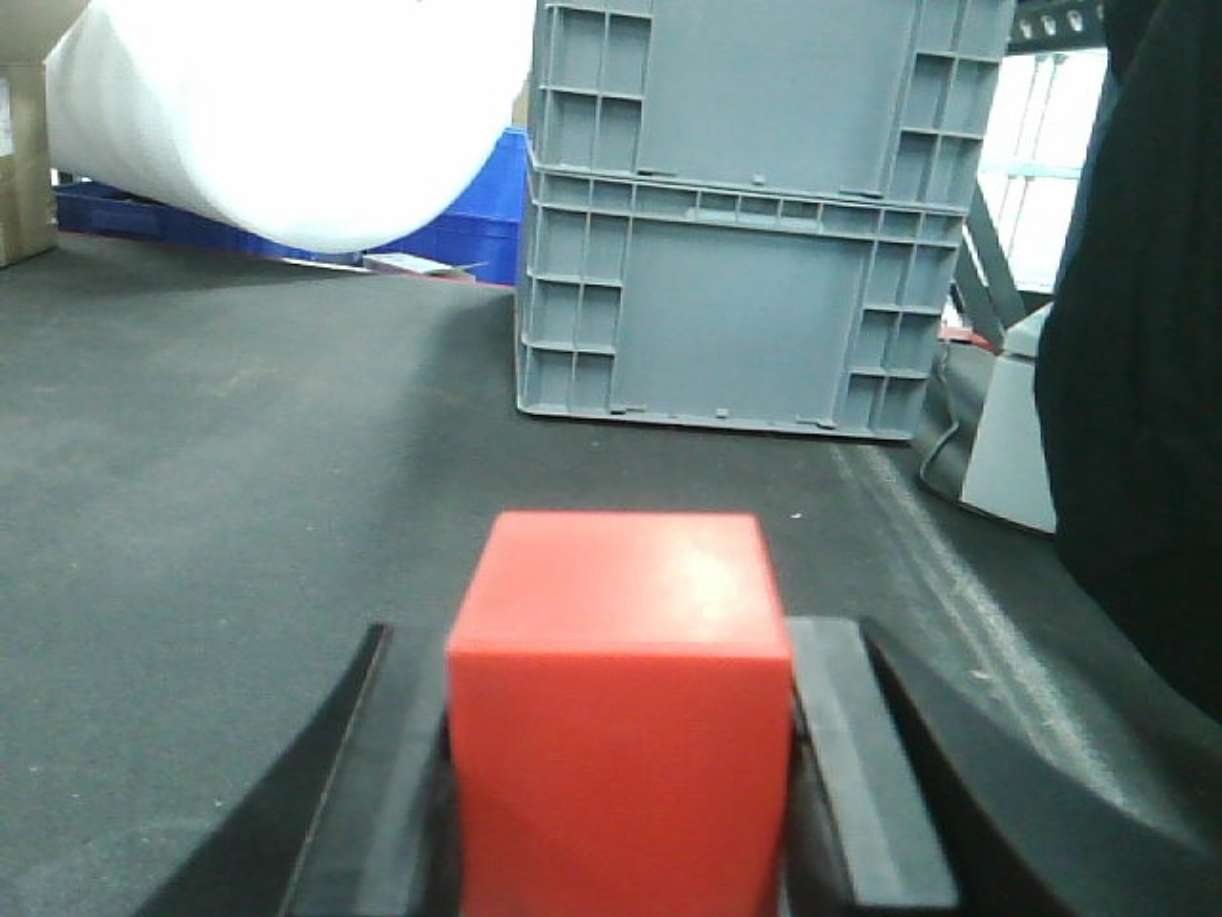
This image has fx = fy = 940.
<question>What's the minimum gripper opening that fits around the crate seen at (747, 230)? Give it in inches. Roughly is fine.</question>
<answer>About 9 in</answer>
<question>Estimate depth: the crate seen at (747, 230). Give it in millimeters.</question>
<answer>About 857 mm</answer>
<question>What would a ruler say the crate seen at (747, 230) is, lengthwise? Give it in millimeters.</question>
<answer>About 388 mm</answer>
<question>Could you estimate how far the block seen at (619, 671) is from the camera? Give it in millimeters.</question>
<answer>About 86 mm</answer>
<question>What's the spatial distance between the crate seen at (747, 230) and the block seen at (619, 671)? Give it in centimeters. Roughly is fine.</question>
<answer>About 81 cm</answer>
